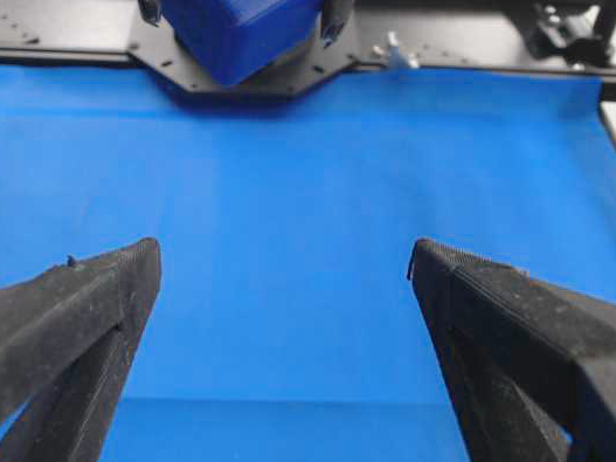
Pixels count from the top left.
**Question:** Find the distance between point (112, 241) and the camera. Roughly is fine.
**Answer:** 47 centimetres

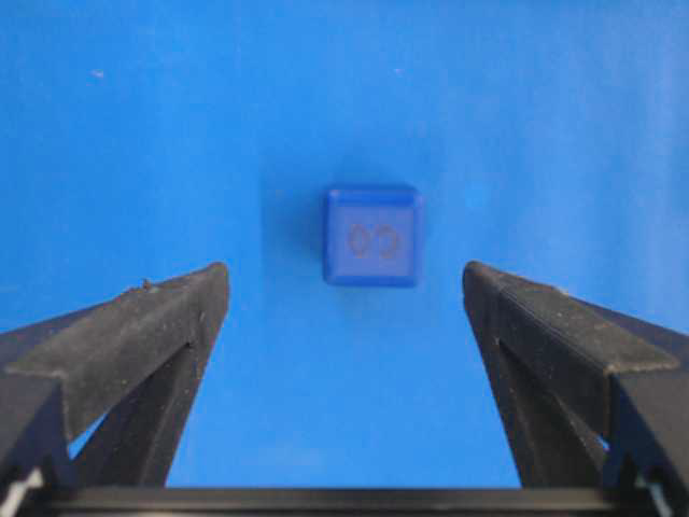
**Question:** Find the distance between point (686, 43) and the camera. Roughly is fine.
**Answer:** 31 centimetres

